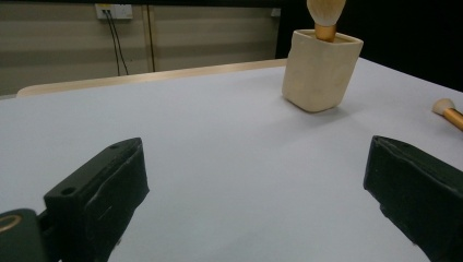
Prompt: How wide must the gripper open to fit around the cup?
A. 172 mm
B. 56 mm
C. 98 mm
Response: C

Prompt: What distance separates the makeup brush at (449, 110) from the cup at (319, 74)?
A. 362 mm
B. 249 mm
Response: B

